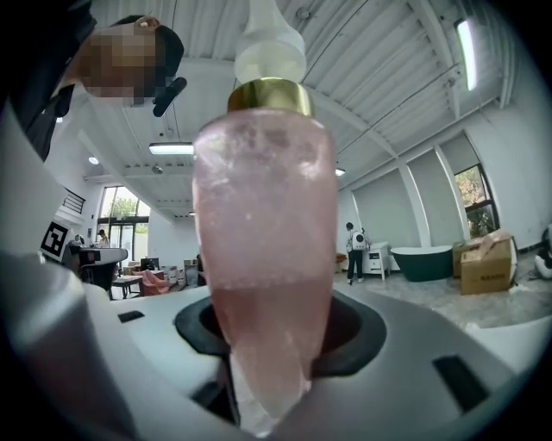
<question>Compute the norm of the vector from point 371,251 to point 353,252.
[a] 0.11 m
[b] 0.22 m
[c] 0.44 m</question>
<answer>[c] 0.44 m</answer>
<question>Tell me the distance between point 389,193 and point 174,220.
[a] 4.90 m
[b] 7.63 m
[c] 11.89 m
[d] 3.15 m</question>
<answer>[b] 7.63 m</answer>
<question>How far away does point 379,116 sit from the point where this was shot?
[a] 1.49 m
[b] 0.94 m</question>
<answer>[a] 1.49 m</answer>
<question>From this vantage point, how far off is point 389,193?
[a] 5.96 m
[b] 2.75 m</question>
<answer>[b] 2.75 m</answer>
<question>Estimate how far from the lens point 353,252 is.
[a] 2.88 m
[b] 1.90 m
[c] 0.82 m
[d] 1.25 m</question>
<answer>[a] 2.88 m</answer>
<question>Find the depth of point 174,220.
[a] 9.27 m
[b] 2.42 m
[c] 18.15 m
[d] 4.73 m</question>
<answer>[d] 4.73 m</answer>
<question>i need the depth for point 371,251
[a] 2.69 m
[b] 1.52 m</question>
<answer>[a] 2.69 m</answer>
